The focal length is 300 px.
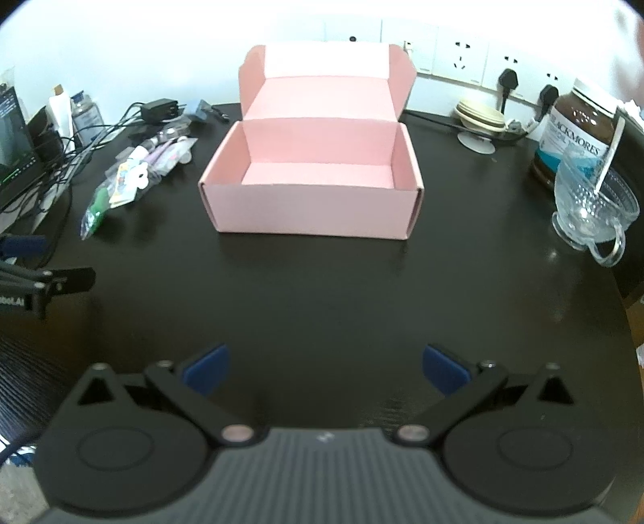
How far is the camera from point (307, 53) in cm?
31.0

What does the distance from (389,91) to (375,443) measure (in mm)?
365

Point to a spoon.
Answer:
(609,157)

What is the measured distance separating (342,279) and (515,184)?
0.900ft

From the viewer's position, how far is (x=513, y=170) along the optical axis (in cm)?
33.4

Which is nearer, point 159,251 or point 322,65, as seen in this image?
point 159,251

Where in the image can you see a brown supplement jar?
(572, 133)

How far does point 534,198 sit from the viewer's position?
0.299 meters

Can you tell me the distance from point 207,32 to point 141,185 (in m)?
0.333

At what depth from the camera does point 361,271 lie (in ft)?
0.773

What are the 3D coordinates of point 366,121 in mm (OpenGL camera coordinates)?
(44, 157, -276)

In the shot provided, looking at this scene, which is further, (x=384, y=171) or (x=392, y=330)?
(x=384, y=171)

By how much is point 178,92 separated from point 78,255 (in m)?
0.394

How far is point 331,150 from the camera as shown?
12.03 inches

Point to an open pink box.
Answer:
[312,184]

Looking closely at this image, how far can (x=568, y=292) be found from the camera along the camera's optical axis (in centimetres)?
21.9

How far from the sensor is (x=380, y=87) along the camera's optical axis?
30.9 cm

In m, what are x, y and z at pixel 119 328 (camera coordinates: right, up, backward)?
(-0.172, -0.046, -0.205)

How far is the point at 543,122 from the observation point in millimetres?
364

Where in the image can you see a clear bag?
(97,208)

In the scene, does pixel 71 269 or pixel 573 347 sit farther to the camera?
pixel 573 347
